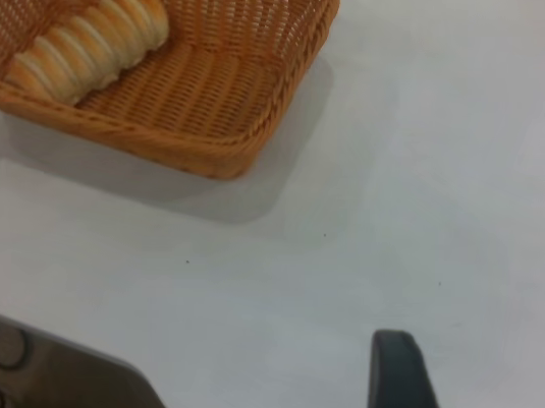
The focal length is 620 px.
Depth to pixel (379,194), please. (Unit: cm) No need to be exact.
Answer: approx. 50 centimetres
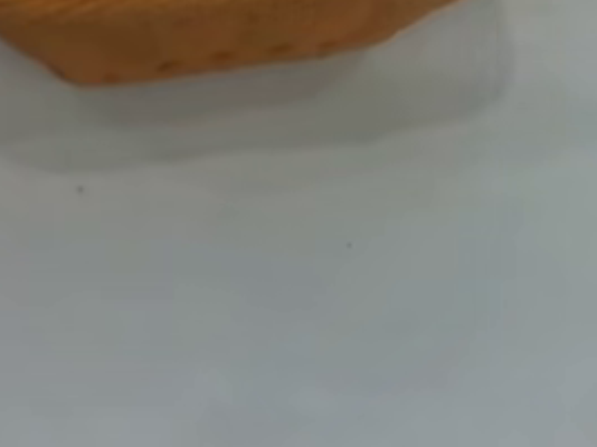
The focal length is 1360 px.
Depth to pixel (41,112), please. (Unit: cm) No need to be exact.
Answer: approx. 47 centimetres
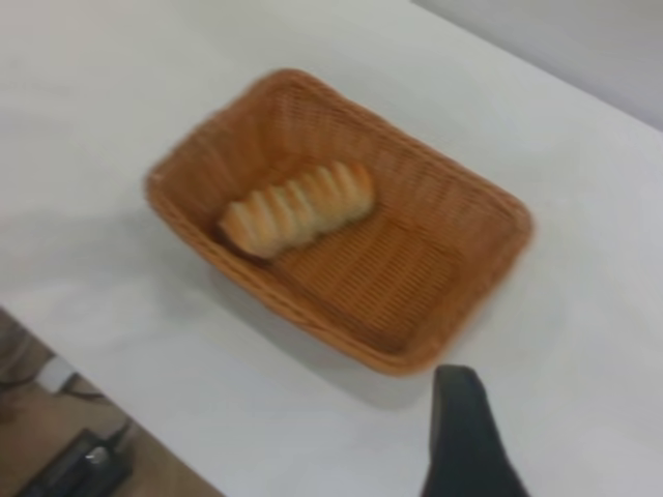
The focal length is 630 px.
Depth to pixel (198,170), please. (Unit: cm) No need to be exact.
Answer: approx. 57 centimetres
